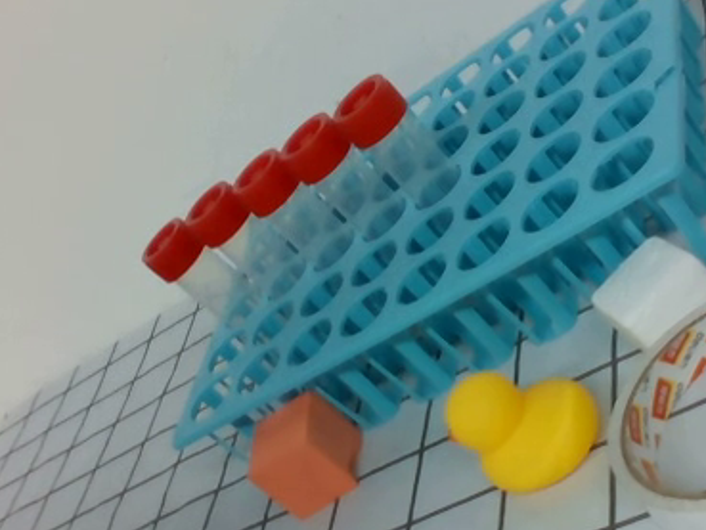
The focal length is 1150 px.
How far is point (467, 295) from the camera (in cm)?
41.0
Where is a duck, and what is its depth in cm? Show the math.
Pixel: (532, 435)
Edges: (448, 426), (595, 440)
Size in pixels = √((595 − 448)² + (440 − 426)²) = 148 px
True size ≈ 4.8 cm
Depth = focal length × true size ÷ size in pixels = 1150 × 4.8 ÷ 148 = 37.3 cm
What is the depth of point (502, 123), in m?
0.478
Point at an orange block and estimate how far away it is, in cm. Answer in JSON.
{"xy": [303, 446], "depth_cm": 44.3}
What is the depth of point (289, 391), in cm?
46.6
